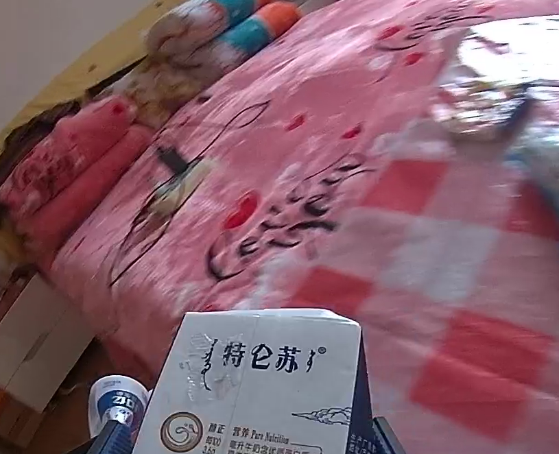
Seen from the camera, the spot at (433, 239) lies at a depth of 24.8 centimetres.
The depth at the spot at (411, 20) is 93.8 centimetres.
From the viewpoint of this photo, the crumpled foil wrapper at pixel (481, 99) is 30.2 centimetres away.
The estimated depth of the spot at (112, 94) from the camera is 181.1 centimetres.
Between the spot at (234, 325) and the spot at (52, 82), the greater distance from the camera belongs to the spot at (52, 82).
